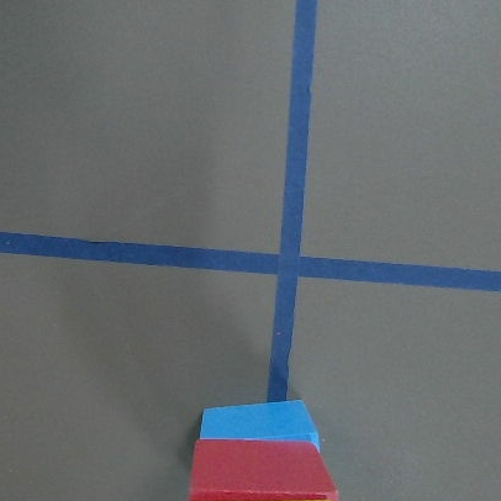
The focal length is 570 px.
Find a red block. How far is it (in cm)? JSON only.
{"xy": [237, 470], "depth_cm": 20.9}
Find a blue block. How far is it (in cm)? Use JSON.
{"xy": [278, 421], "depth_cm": 26.0}
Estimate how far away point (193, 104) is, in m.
0.273
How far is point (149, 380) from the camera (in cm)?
28.6
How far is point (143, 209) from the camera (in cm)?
27.8
